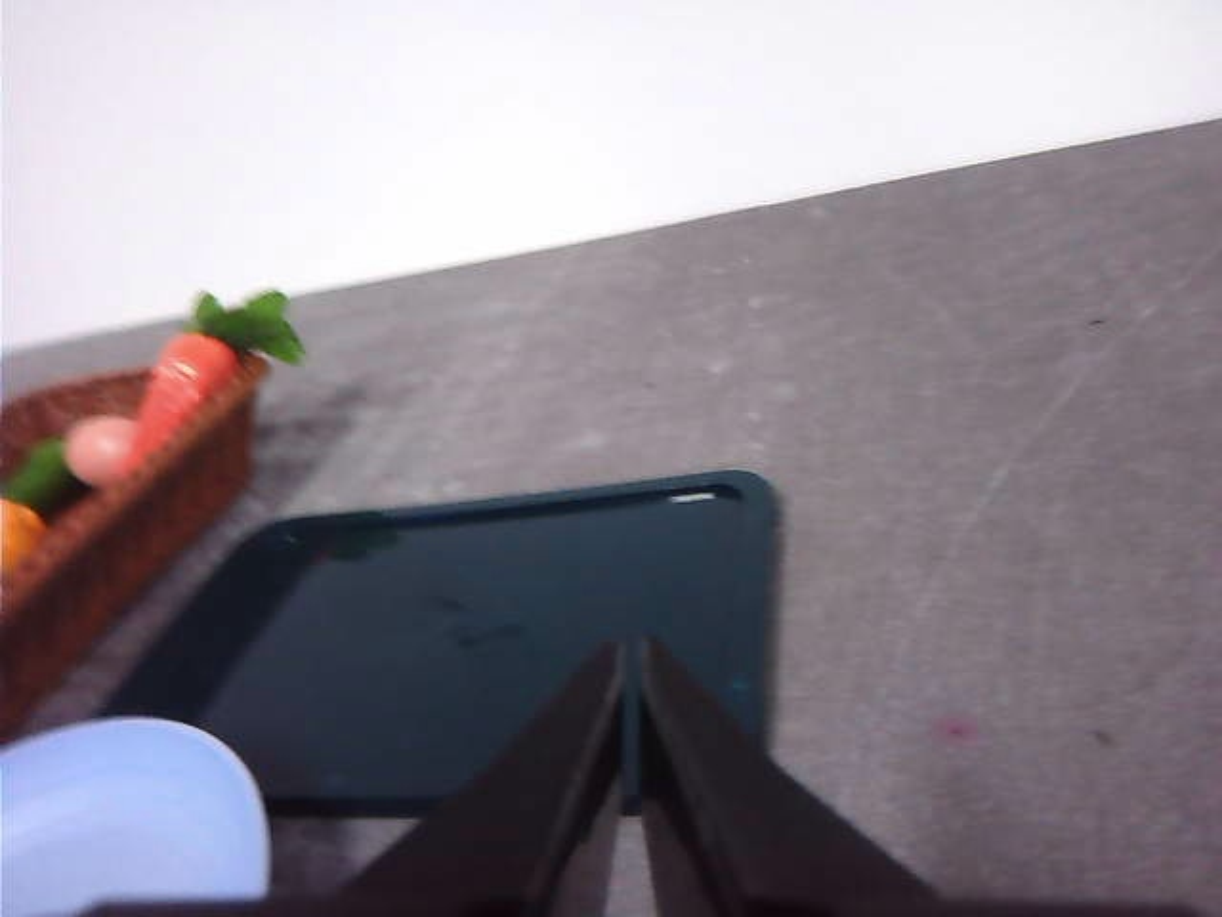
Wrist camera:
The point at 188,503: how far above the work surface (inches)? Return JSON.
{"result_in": 1.0}
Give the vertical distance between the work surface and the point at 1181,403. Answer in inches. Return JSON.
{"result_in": 0.0}
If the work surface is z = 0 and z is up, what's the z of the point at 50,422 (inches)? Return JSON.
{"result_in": 1.9}
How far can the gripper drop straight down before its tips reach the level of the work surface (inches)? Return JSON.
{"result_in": 5.0}
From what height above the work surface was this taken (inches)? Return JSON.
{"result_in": 8.4}
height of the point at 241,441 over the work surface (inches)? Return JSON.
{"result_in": 1.2}
